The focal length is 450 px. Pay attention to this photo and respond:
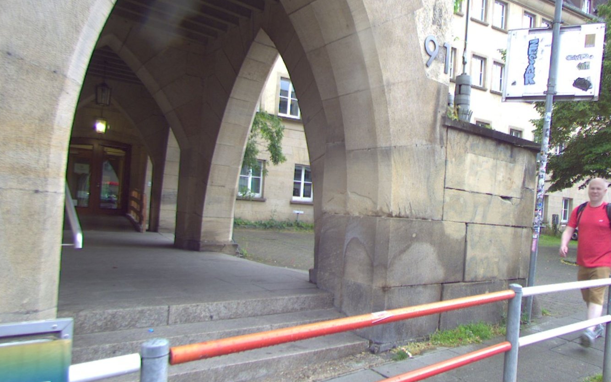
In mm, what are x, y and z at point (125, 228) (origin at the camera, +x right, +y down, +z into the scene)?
(-4462, 921, 11866)

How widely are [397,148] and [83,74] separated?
8.18ft

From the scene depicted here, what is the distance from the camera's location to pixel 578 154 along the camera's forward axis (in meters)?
17.5

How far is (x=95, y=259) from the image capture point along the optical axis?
19.2 ft

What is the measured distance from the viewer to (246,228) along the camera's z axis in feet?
62.2

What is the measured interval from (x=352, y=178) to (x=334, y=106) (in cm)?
84

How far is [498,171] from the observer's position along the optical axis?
16.4 ft

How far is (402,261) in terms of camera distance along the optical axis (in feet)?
13.5

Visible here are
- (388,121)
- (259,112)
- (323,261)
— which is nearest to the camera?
(388,121)

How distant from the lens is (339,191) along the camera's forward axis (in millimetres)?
4698

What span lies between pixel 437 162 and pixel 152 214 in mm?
9473

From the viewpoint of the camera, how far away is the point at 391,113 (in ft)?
13.3

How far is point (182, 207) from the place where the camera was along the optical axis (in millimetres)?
8389

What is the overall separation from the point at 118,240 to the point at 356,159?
5855mm

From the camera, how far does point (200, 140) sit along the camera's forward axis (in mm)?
8275

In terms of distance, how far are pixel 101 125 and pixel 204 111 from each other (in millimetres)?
7209

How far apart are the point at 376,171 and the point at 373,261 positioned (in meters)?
0.79

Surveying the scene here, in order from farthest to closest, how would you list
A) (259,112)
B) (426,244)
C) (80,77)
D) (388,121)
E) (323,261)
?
1. (259,112)
2. (323,261)
3. (426,244)
4. (388,121)
5. (80,77)

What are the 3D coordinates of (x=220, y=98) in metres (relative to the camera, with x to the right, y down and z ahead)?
(-1.35, -1.44, 7.64)

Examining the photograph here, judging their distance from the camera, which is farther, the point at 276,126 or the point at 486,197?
the point at 276,126

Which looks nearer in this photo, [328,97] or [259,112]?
[328,97]

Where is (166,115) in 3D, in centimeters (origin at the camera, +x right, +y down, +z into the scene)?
(-248, -131, 856)

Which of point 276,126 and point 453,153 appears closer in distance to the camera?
point 453,153
